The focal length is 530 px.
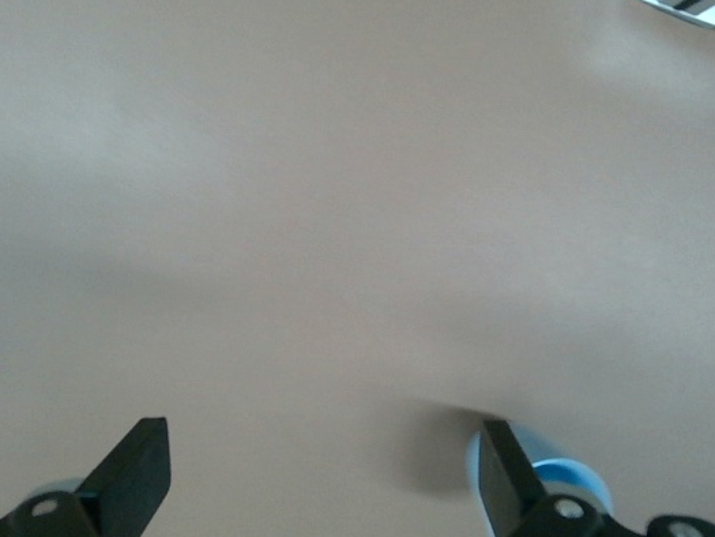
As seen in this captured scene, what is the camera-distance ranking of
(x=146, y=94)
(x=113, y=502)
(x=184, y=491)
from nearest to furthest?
(x=113, y=502)
(x=146, y=94)
(x=184, y=491)

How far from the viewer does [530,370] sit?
0.45 m

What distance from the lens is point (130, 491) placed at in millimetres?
127

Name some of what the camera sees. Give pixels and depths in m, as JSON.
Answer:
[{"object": "blue cup", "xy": [568, 476], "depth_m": 0.373}]

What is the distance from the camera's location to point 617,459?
455 mm

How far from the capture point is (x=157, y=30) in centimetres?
40.9

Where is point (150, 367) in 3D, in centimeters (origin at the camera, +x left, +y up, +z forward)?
(16.9, -8.0, 43.1)

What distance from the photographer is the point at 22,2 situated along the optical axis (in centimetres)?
40.3

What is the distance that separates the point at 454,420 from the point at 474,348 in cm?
6.3

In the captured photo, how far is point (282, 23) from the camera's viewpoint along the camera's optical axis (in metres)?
0.41

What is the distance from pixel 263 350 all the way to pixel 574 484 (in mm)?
251

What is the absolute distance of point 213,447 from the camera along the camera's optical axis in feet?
1.44

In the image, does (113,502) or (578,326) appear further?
(578,326)

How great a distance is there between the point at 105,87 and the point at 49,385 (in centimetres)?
24.4

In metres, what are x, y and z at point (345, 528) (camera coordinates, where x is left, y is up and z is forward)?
(0.010, -0.218, 0.449)

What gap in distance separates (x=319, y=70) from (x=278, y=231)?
0.13 m

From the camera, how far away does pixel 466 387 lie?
0.44 m
